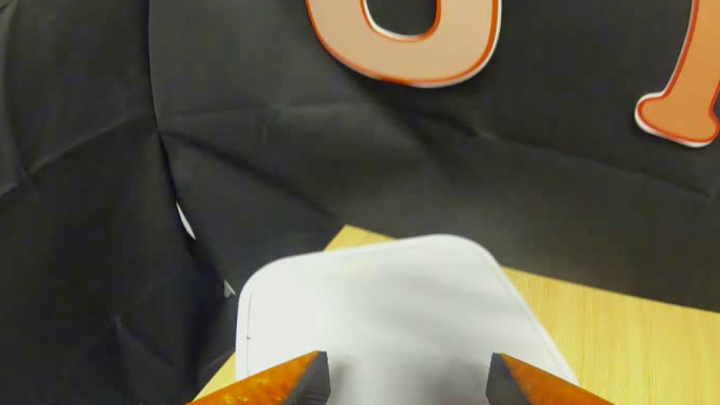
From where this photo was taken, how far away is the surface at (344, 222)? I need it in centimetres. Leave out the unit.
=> 73.9
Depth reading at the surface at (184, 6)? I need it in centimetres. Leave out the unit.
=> 43.1
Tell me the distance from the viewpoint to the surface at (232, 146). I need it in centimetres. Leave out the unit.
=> 60.7
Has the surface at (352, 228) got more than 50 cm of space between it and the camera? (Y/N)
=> Y
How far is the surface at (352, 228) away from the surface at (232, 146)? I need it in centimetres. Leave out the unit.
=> 33.2
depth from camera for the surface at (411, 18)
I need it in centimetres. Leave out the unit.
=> 36.0
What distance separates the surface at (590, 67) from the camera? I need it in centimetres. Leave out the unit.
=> 29.4
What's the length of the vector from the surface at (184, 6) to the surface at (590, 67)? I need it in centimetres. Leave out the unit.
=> 62.7
